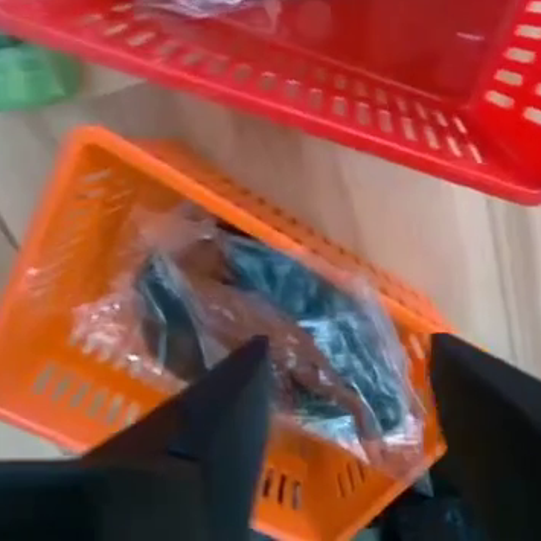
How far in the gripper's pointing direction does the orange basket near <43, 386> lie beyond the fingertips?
approx. 4.6 cm

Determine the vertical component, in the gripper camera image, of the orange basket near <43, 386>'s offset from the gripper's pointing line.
4.1 cm down

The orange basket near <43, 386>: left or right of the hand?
left

